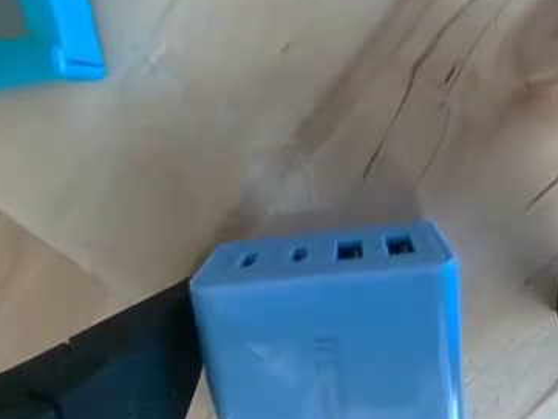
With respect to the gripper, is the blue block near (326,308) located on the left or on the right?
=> left
